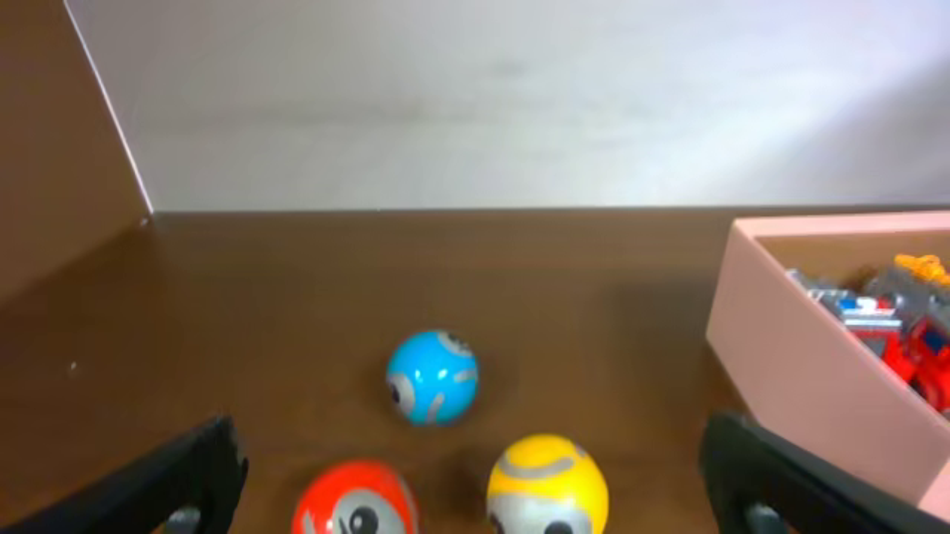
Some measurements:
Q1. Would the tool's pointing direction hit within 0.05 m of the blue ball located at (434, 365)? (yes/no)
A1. no

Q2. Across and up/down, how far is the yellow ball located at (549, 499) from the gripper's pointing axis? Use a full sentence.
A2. In the gripper's own frame, pointing the fingers straight at the yellow ball located at (549, 499) calls for a shift of 0.033 m to the right and 0.113 m down.

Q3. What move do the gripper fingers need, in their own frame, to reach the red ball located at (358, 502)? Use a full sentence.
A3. From the current fingertip position, the red ball located at (358, 502) is reached by moving 0.051 m to the left, 0.112 m down and 0.072 m forward.

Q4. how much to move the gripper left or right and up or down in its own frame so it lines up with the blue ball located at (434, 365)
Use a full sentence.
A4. The in-plane displacement from the gripper axis to the blue ball located at (434, 365) amounts to 0.025 m to the left and 0.111 m down.

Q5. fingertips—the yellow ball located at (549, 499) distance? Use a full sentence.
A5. The gap between the jaw tips and the yellow ball located at (549, 499) is about 0.140 m.

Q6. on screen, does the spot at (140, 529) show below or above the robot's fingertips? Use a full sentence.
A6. In the picture, the spot at (140, 529) is below the robot's fingertips.

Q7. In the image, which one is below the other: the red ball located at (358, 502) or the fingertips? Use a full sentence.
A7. The red ball located at (358, 502) appears below the fingertips in the image.

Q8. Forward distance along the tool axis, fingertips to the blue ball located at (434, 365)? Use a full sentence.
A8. Moving straight along its axis, the tool tip reaches the level of the blue ball located at (434, 365) after 0.168 m.

